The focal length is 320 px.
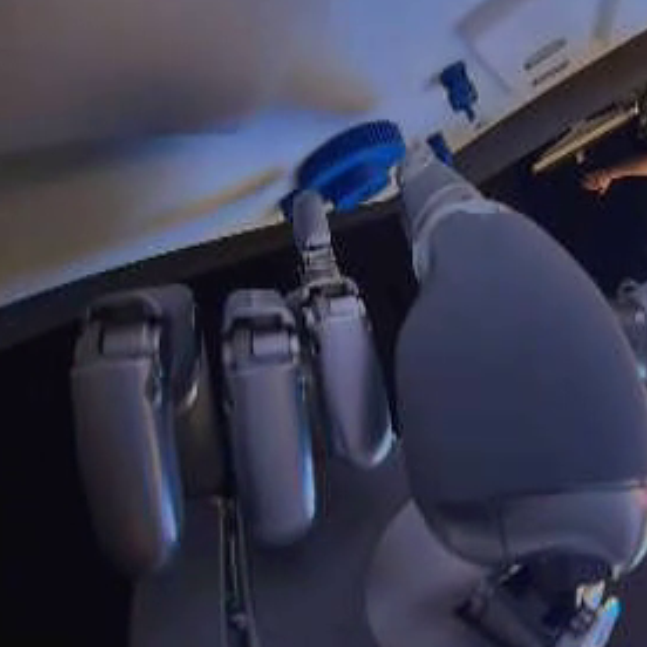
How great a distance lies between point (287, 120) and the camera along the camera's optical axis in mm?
106

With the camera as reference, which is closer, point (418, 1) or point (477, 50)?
point (418, 1)

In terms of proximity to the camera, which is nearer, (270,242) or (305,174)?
(305,174)

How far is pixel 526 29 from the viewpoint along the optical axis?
87 millimetres

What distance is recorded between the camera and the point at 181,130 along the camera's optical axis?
8.3 centimetres

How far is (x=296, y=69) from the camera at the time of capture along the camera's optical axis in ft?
0.258

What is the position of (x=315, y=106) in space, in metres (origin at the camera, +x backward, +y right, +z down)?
(-0.105, -0.005, -0.062)

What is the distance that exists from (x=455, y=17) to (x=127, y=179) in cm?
11.7

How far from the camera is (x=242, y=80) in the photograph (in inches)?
2.90

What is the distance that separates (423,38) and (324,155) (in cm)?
7.0

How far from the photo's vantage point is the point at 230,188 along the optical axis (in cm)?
14.2

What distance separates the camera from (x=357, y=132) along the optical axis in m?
0.138

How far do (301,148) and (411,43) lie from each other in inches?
2.57

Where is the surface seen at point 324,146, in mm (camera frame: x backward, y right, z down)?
(-144, -1, -68)

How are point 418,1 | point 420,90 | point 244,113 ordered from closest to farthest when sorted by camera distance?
point 418,1 < point 244,113 < point 420,90

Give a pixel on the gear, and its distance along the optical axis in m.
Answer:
(350, 158), 0.142 m

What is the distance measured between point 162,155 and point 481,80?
0.509 feet

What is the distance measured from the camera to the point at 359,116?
0.421ft
